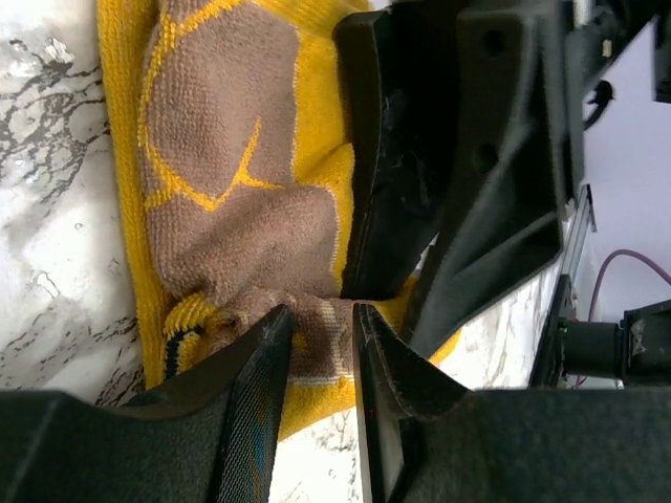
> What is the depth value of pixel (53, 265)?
11.4 centimeters
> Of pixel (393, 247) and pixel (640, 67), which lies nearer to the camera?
pixel (393, 247)
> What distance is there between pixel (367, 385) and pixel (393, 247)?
9.9 centimeters
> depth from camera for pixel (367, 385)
9.9 centimeters
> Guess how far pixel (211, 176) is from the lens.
12.8 centimeters
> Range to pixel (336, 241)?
17.3 centimeters
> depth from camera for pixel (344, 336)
15.2 centimeters
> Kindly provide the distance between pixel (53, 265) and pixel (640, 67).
68.6 centimeters
